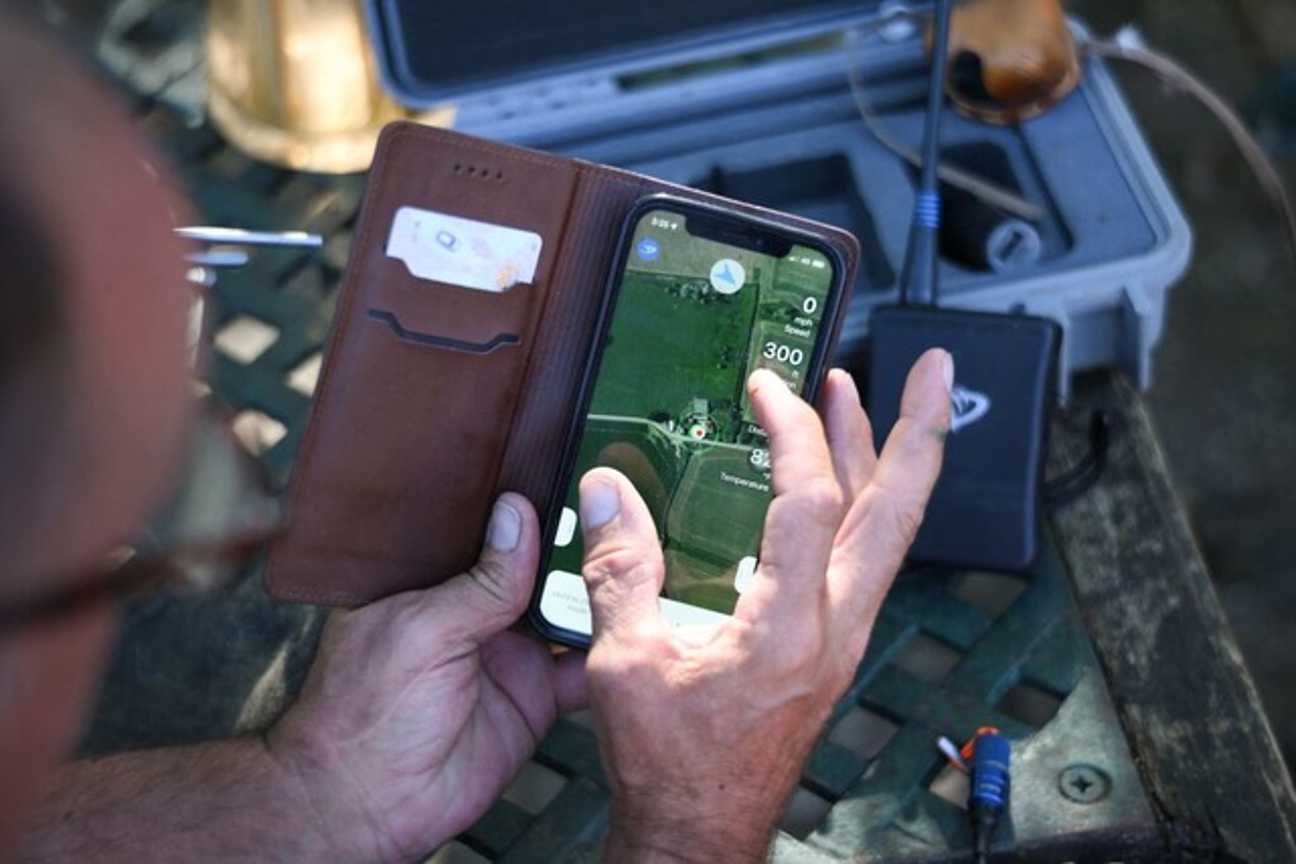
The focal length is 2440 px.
Between the brown leather phone case seen at column 452, row 367 and the smartphone seen at column 689, row 395, the distance is 8.1 centimeters.
The Euclidean distance from the white card in slot seen at column 462, row 249 to the point at column 1017, row 693 measures 26.0 centimeters.
The range from the camera to the brown leather phone case seen at column 452, row 367 is 82.9 centimeters.
The smartphone seen at column 689, row 395 sits 83.0 centimeters from the camera.
The white card in slot seen at column 462, row 249 lies at roughly 82.6 centimeters from the camera.
